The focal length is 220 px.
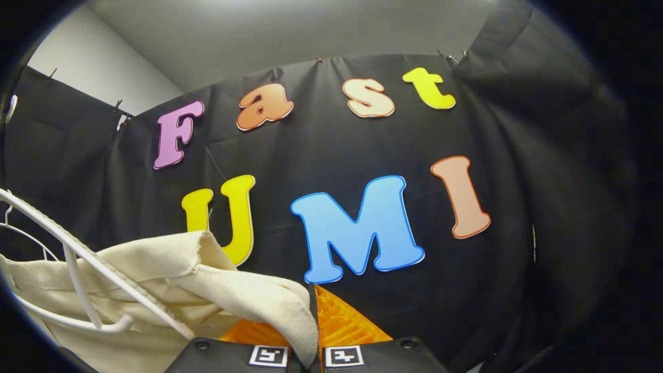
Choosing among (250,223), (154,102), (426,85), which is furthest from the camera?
(154,102)

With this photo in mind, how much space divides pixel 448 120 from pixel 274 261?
2.634ft

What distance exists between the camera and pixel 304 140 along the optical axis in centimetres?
68.5

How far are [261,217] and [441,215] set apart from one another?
53.6 cm

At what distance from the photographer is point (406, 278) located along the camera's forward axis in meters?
0.538

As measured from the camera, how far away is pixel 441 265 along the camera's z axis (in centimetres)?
54.5

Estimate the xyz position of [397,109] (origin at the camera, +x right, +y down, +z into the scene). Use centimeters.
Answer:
(24.4, -31.2, 71.8)

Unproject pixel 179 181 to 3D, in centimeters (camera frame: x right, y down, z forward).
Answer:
(-55.0, -2.7, 65.5)

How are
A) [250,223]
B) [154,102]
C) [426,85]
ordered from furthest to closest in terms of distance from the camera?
1. [154,102]
2. [426,85]
3. [250,223]

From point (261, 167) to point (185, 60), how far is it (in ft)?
6.805

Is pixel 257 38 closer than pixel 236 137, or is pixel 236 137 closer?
pixel 236 137

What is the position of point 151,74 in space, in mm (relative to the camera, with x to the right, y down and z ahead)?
(-1792, -1367, 1374)

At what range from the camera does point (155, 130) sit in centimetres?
74.3

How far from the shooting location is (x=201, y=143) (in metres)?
0.707

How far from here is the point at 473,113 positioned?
71.2 cm

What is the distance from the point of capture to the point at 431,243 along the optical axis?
1.859 ft

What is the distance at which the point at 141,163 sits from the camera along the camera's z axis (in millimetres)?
686

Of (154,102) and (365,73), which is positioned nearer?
(365,73)

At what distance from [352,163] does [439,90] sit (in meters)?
0.562

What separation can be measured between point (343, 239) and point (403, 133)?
0.432 meters

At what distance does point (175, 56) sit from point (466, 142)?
8.312 feet

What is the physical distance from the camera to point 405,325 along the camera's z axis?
1.610 ft
